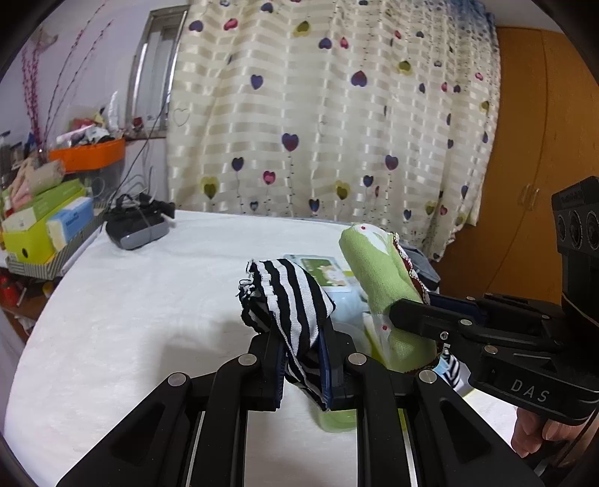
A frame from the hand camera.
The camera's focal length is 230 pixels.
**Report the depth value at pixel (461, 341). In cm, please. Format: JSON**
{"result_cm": 8.4}

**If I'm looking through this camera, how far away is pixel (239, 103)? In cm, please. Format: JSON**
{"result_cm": 56.2}

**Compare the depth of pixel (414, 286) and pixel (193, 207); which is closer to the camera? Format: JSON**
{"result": "pixel (414, 286)"}

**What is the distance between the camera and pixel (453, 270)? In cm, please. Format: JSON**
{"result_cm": 99.4}

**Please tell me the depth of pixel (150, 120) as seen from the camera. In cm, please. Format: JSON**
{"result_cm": 60.6}

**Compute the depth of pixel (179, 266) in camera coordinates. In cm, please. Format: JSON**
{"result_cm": 38.1}

